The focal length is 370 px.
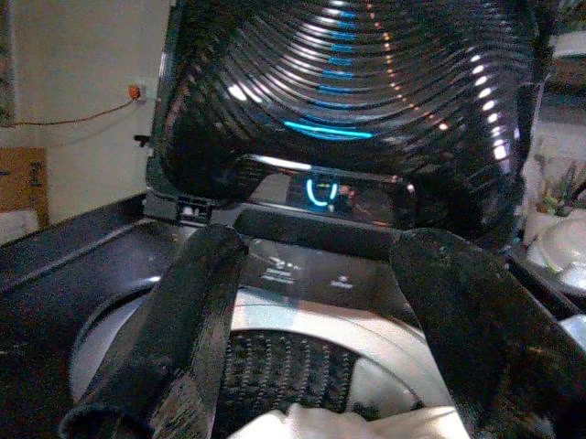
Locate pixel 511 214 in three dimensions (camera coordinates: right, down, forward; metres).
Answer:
(0.263, -0.001, 0.440)

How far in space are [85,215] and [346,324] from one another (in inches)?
14.53

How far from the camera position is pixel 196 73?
47.8cm

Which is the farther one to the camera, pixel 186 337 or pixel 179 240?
pixel 179 240

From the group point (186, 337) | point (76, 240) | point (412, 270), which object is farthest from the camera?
point (76, 240)

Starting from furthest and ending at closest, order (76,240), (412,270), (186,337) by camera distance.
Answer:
(76,240)
(412,270)
(186,337)

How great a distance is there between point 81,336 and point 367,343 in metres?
0.360

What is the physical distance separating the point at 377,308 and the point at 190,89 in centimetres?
38.4

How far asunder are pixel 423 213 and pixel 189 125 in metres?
0.323

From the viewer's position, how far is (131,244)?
0.489 meters

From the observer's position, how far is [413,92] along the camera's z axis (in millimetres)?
433

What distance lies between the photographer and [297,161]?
1.567 feet

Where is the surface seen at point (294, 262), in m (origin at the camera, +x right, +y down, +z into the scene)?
(0.004, 0.065, 0.517)

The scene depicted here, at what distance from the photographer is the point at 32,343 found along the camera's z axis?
329 millimetres

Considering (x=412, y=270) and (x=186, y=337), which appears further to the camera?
(x=412, y=270)

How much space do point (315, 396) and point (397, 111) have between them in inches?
17.80

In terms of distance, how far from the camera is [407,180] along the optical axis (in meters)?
0.458

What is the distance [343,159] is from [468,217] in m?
0.170

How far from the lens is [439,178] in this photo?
45.0cm

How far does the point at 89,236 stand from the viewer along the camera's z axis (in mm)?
440

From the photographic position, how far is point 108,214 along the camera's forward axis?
0.477 m

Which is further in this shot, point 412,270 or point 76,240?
point 76,240

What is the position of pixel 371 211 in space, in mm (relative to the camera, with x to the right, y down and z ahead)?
(105, -5, 486)
